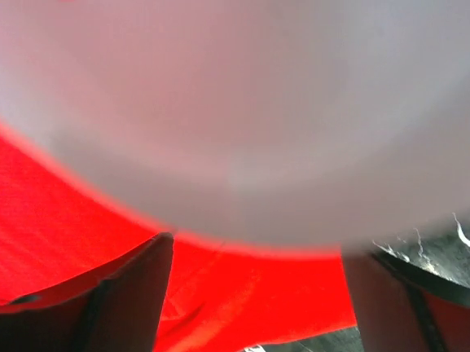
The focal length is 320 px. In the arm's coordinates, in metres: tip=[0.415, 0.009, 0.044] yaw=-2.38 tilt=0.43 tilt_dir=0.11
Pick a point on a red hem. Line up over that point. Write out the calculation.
Red hem: at (240, 301)
Where the gripper would land: (277, 201)
Error right in the image ≈ -0.028 m
Error up in the image ≈ -0.102 m
Image right, in the arm's axes = (cos(yaw), sin(yaw)) = (cos(-2.38), sin(-2.38)) = (-0.724, -0.690)
Image up, in the arm's axes = (-sin(yaw), cos(yaw)) = (0.690, -0.724)
Move = error right × image right + error up × image up = -0.028 × (-0.724, -0.690) + (-0.102) × (0.690, -0.724) = (-0.050, 0.093) m
Target = tip + move = (0.415, 0.009) + (-0.050, 0.093) = (0.365, 0.102) m
Length of the move = √((-0.050)² + 0.093²) = 0.106 m
Already lined up (within 0.02 m)? 0.106 ≥ 0.02, so no
